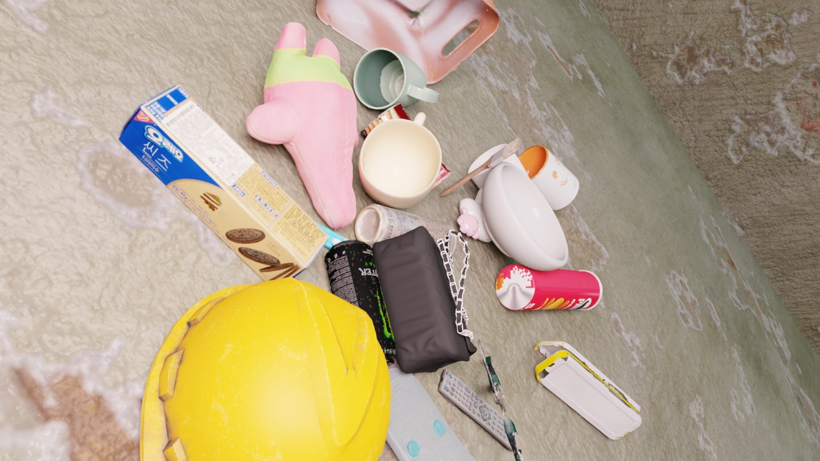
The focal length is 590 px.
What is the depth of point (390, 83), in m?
0.817
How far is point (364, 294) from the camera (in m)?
0.597
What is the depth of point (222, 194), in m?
0.537
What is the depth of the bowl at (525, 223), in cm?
86.7
